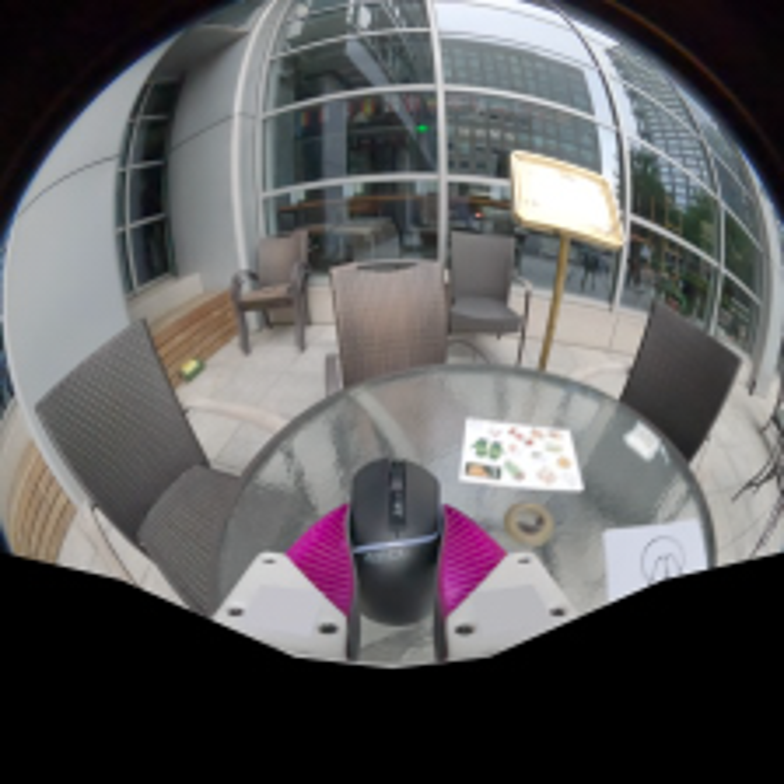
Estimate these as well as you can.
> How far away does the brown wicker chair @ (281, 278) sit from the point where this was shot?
The range from the camera to the brown wicker chair @ (281, 278) is 2628 millimeters.
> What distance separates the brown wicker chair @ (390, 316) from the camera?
Seen from the camera, the brown wicker chair @ (390, 316) lies at a depth of 1297 millimeters.
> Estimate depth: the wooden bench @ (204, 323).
The range from the camera to the wooden bench @ (204, 323) is 2429 millimeters.
